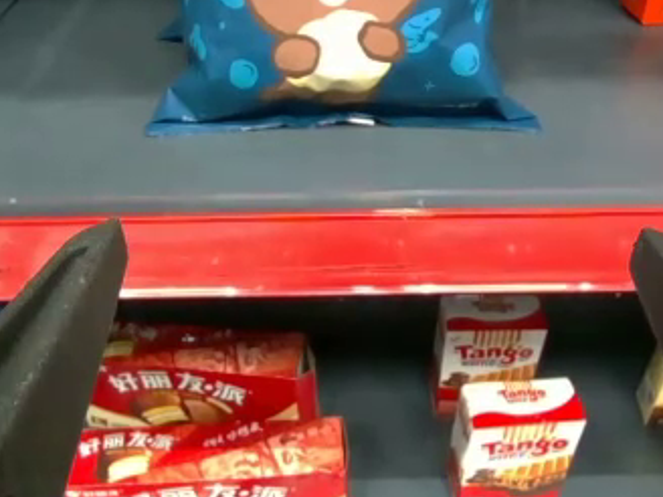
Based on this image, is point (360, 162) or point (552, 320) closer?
point (360, 162)

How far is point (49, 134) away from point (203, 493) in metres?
0.33

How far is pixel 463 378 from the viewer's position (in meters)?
0.64

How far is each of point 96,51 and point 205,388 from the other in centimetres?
31.3

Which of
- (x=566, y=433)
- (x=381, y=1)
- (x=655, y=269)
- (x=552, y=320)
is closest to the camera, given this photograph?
(x=655, y=269)

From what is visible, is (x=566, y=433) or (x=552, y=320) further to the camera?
(x=552, y=320)

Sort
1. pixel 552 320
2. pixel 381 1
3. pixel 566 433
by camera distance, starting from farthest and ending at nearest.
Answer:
pixel 552 320
pixel 566 433
pixel 381 1

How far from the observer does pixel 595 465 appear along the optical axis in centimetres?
64.5

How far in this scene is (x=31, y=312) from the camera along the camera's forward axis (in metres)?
0.09

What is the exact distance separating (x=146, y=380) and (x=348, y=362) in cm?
22.6

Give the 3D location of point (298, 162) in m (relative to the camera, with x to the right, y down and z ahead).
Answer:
(-0.017, -0.045, 0.346)

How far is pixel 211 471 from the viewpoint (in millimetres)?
535

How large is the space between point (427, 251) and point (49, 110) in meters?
0.24

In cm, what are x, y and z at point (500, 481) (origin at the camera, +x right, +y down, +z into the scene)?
(15.3, 21.2, 58.7)

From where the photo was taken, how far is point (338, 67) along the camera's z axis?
0.34 m

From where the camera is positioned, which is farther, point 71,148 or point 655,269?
point 71,148

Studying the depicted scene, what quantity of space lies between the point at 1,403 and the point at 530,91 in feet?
1.24

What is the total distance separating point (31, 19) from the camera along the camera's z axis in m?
0.50

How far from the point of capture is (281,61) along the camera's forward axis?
1.096ft

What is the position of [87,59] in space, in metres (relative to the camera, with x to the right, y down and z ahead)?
(-0.164, -0.128, 0.446)

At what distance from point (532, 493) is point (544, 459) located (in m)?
0.05

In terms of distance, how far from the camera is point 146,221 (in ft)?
1.04

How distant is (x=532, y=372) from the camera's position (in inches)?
25.75
